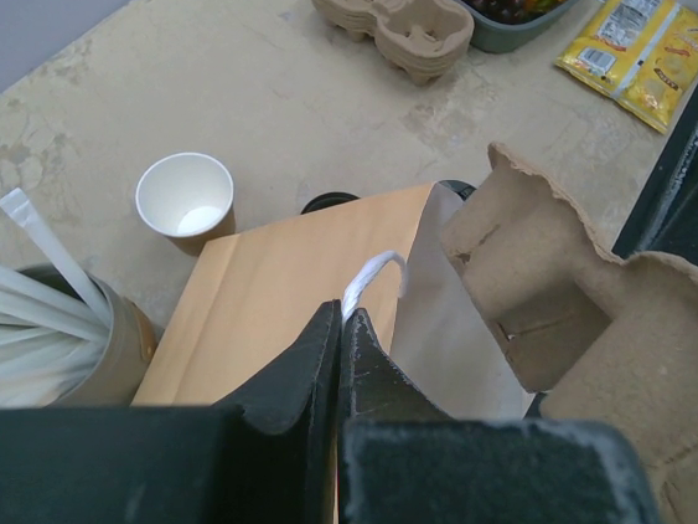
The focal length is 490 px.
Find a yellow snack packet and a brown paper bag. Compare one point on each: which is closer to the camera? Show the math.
Yellow snack packet: pixel (644, 49), depth ≈ 66.4 cm
Brown paper bag: pixel (258, 282), depth ≈ 31.7 cm
Compare the depths: 31.7 < 66.4
Closer to the camera: brown paper bag
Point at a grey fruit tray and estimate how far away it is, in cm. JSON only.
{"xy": [495, 37], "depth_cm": 62.8}
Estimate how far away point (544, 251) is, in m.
0.159
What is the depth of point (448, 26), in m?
0.606
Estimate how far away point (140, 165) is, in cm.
55.3
